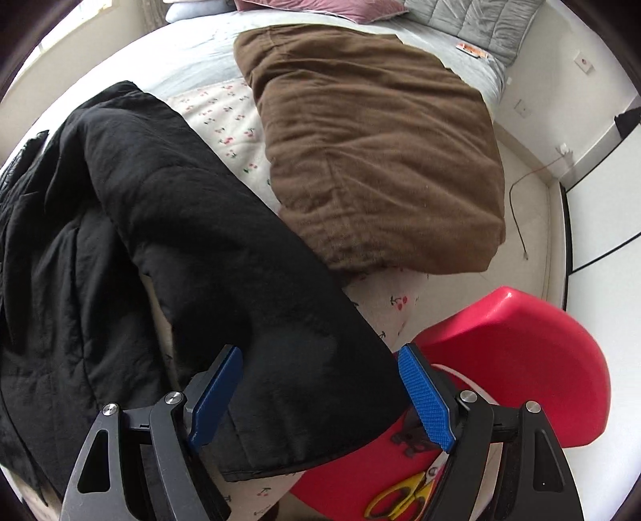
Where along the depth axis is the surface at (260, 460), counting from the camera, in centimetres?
12.0 cm
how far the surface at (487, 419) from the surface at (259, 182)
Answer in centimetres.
23.2 cm
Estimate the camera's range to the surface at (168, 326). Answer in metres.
0.159 m
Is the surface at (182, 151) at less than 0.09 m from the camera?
No
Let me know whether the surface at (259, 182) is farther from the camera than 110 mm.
Yes
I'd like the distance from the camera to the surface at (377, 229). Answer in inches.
6.8 in
